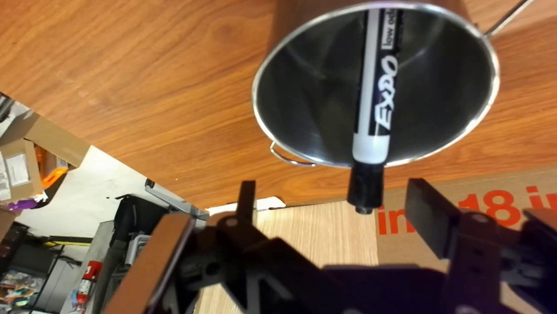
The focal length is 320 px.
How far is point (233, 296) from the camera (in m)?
0.111
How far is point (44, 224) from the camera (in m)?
3.293
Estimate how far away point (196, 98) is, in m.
0.248
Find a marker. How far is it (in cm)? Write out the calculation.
Position in the image: (384, 20)
Opposite edges: (356, 109), (391, 112)
Span in the image = √((391 - 356)² + (112 - 109)²) = 35 px
Actual span ≈ 1.4 cm
Depth = focal length × actual span / span in the image = 320 × 1.4 / 35 = 12.8 cm
